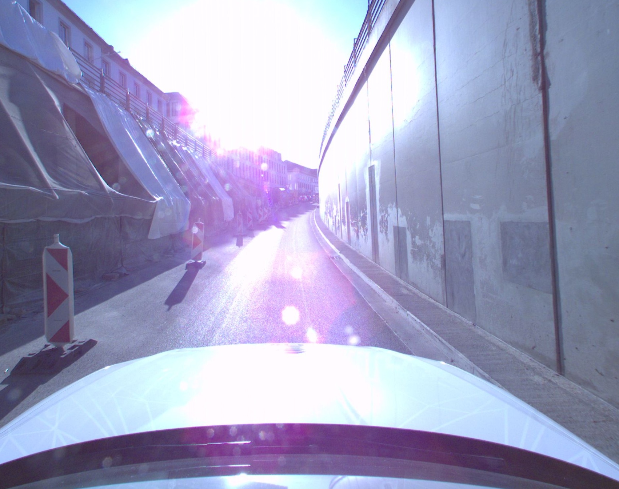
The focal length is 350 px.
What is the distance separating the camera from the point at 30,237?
17.3 feet

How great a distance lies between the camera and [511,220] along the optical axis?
3.75 metres

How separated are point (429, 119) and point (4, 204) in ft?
21.1

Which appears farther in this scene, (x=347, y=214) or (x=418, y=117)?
(x=347, y=214)

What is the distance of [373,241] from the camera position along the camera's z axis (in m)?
9.31

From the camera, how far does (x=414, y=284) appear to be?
6.59 meters

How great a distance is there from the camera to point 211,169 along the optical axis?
79.0 feet

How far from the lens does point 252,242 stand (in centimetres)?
1531

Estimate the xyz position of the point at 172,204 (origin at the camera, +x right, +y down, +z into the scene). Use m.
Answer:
(-4.68, -1.35, 11.47)

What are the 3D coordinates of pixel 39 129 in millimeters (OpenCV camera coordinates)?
(-5396, -2249, 6304)

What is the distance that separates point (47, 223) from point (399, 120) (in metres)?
6.65

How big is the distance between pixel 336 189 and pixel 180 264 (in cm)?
845

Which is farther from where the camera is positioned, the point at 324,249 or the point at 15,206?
the point at 324,249

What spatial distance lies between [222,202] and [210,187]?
114 cm

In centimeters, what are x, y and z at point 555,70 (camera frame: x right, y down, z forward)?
(198, -140, 298)

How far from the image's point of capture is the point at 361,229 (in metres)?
10.8

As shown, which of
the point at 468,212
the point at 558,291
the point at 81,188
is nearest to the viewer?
the point at 558,291

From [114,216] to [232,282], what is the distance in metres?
3.36

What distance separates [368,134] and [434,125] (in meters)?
3.95

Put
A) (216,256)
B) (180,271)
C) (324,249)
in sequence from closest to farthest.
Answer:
(180,271)
(216,256)
(324,249)

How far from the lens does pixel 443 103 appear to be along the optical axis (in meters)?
4.91

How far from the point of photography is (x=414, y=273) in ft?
21.5
